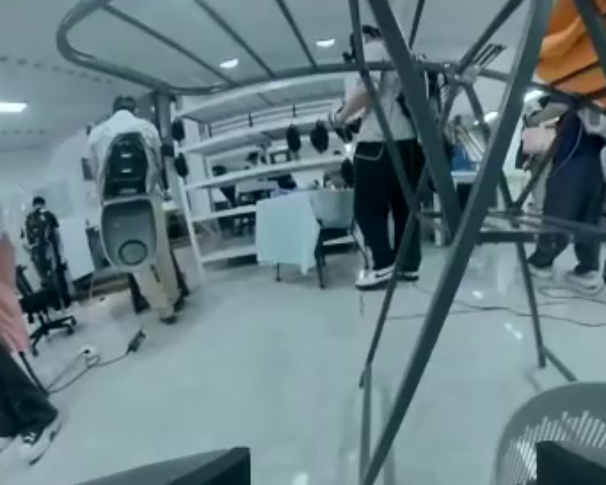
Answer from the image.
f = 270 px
The surface at column 553, row 421 appears at a camera distance of 23 cm.
From the viewpoint of this photo, the surface at column 409, row 267 is 175 cm away.
The photo places the surface at column 303, row 464 at a depth of 53 cm.
The scene depth at the surface at column 486, row 325 is 95 cm.
In the depth comparison of the surface at column 498, row 404 and the surface at column 262, row 432, the closer one is the surface at column 498, row 404.
Looking through the camera, the surface at column 471, row 338 is about 88 cm away.
The direct distance between the surface at column 498, row 404 and the surface at column 409, row 267 works out to 128 cm.
